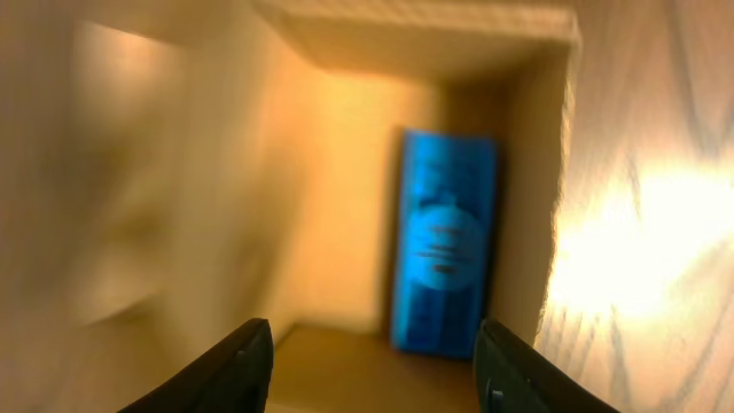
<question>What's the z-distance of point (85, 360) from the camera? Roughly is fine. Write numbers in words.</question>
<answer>three hundred ten millimetres</answer>
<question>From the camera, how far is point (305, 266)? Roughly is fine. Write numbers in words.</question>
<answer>two hundred eighty-one millimetres</answer>
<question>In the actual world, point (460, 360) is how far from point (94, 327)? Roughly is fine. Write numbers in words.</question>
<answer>two hundred ninety-six millimetres</answer>
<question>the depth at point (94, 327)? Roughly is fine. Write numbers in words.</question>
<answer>three hundred seven millimetres</answer>
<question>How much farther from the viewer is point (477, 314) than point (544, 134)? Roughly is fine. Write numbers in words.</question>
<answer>fifty-eight millimetres</answer>
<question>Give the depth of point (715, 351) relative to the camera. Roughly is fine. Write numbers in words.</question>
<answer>two hundred forty-nine millimetres</answer>
